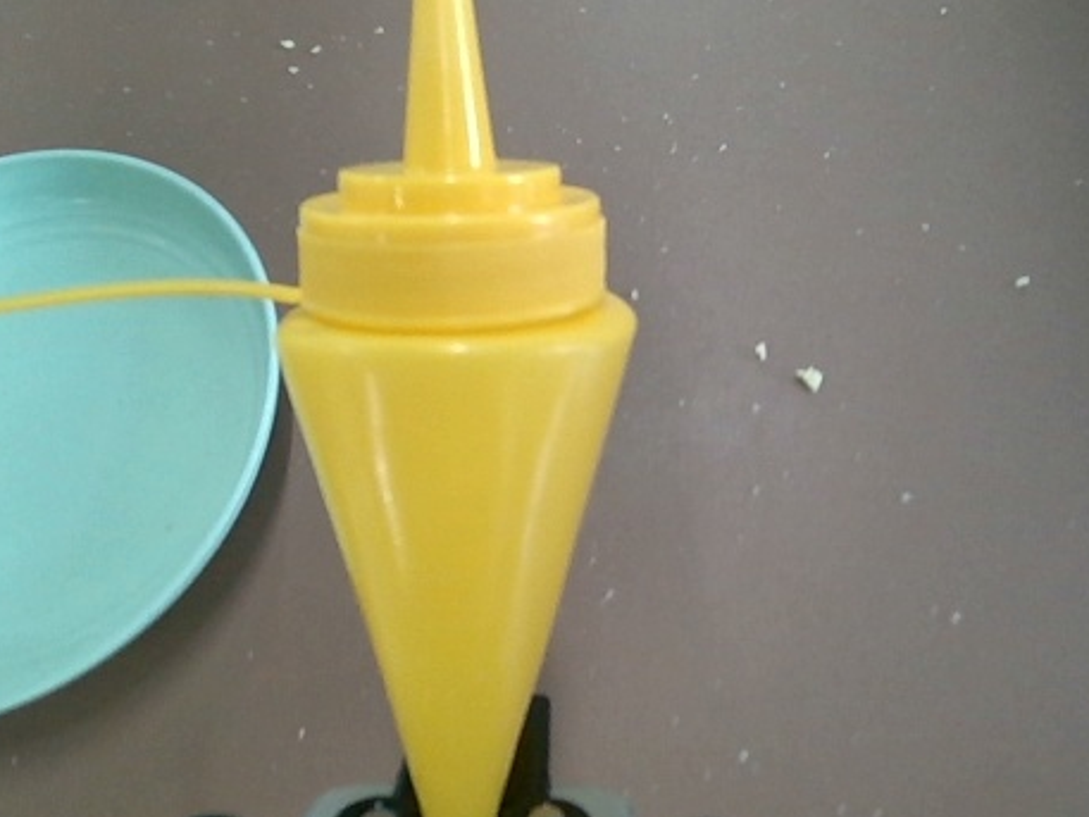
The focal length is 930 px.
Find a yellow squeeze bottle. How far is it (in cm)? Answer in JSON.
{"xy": [458, 337], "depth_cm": 10.1}
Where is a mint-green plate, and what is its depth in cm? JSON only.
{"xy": [39, 472], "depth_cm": 30.4}
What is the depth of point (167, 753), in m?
0.27
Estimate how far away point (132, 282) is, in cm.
32.7
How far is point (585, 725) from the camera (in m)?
0.26
